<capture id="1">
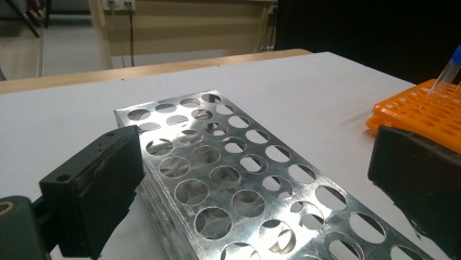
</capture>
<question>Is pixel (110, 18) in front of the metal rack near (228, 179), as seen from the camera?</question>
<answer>no</answer>
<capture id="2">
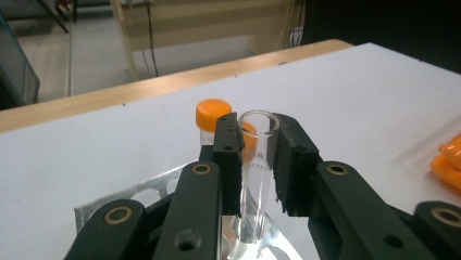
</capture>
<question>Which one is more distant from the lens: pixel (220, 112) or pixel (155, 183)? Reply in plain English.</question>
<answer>Pixel (155, 183) sits farther back.</answer>
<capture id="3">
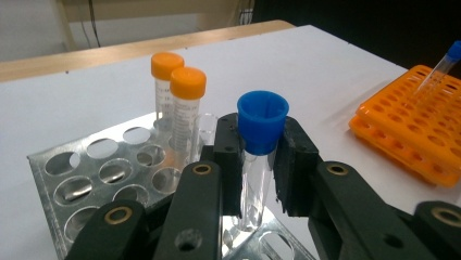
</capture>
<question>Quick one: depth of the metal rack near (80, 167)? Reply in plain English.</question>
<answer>Maybe 14 centimeters.</answer>
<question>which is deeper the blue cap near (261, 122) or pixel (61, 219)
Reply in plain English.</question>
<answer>Pixel (61, 219), I'd say.</answer>
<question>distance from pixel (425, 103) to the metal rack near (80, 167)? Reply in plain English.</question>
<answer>~40 centimeters</answer>
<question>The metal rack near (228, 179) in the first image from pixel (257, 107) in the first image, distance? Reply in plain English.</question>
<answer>Close to 25 centimeters.</answer>
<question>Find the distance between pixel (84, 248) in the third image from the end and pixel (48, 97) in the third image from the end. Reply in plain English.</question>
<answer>Around 37 centimeters.</answer>
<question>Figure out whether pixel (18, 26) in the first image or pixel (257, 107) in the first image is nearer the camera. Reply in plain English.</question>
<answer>Pixel (257, 107) in the first image is closer.</answer>
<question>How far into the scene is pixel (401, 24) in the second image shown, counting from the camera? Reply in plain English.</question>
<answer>About 108 centimeters.</answer>
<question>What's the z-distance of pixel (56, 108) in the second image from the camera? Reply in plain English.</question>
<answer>39 centimeters.</answer>
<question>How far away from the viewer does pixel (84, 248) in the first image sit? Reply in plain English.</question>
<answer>Its depth is about 6 centimeters.</answer>
